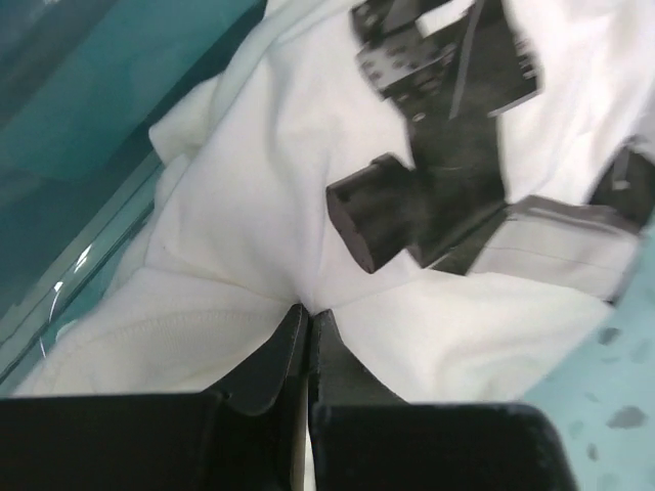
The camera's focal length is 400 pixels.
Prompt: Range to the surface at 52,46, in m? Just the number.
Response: 0.109

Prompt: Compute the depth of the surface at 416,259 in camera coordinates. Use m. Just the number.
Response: 0.143

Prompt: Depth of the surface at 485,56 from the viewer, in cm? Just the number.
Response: 14.1

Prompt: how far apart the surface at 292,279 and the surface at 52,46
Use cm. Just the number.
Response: 9.6

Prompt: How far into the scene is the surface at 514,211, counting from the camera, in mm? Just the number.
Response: 157

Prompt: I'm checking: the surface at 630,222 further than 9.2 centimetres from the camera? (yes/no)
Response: yes

